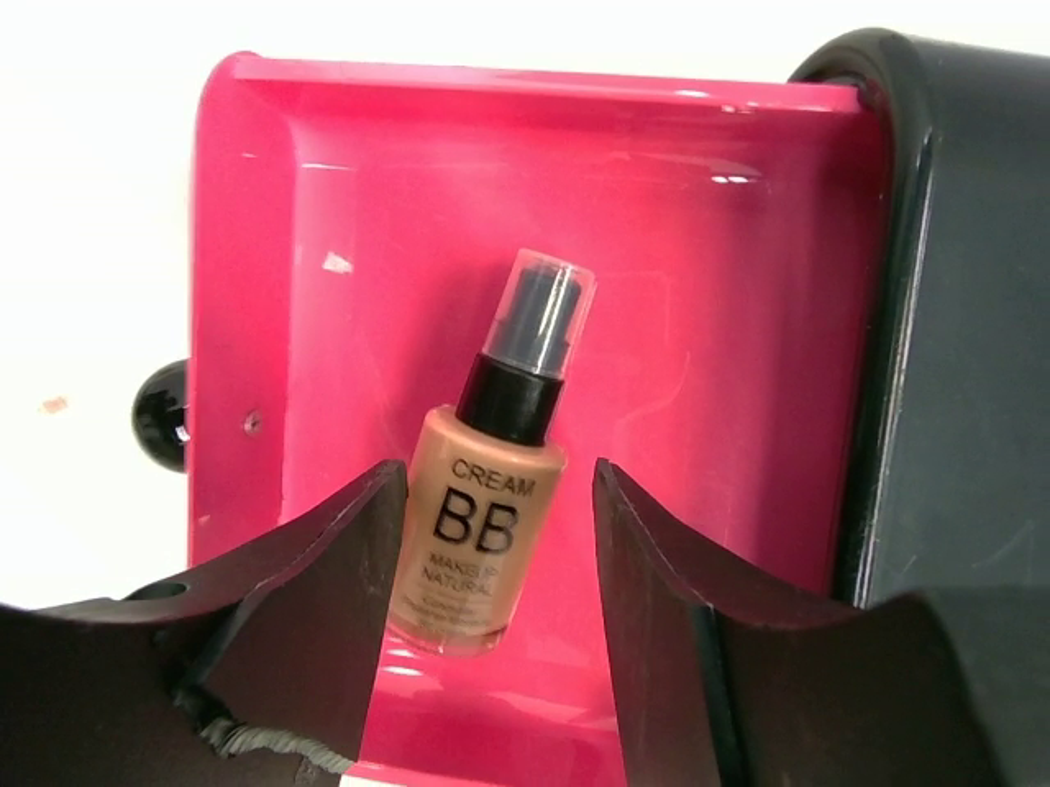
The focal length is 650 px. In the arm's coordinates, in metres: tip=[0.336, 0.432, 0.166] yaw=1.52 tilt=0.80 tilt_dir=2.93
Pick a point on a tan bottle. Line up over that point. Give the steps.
Tan bottle: pixel (488, 533)
Going straight down, the gripper lands at: (498, 474)
Error right in the image ≈ -0.002 m
Error up in the image ≈ -0.012 m
Image right, in the arm's axes = (cos(yaw), sin(yaw)) = (cos(1.52), sin(1.52)) = (0.051, 0.999)
Image up, in the arm's axes = (-sin(yaw), cos(yaw)) = (-0.999, 0.051)
Move = error right × image right + error up × image up = -0.002 × (0.051, 0.999) + (-0.012) × (-0.999, 0.051) = (0.012, -0.003) m
Goal = tip + move = (0.336, 0.432) + (0.012, -0.003) = (0.348, 0.429) m
Distance to move = √(0.012² + (-0.003)²) = 0.012 m
Lined up before the move (within 0.02 m)? 0.012 < 0.02, so yes
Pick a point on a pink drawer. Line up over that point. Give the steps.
Pink drawer: pixel (722, 410)
Going straight down, the gripper lands at: (498, 474)
Error right in the image ≈ 0.059 m
Error up in the image ≈ 0.013 m
Image right, in the arm's axes = (cos(yaw), sin(yaw)) = (cos(1.52), sin(1.52)) = (0.051, 0.999)
Image up, in the arm's axes = (-sin(yaw), cos(yaw)) = (-0.999, 0.051)
Move = error right × image right + error up × image up = 0.059 × (0.051, 0.999) + 0.013 × (-0.999, 0.051) = (-0.010, 0.060) m
Goal = tip + move = (0.336, 0.432) + (-0.010, 0.060) = (0.326, 0.492) m
Distance to move = √((-0.010)² + 0.060²) = 0.061 m
Lined up before the move (within 0.02 m)? 0.061 ≥ 0.02, so no
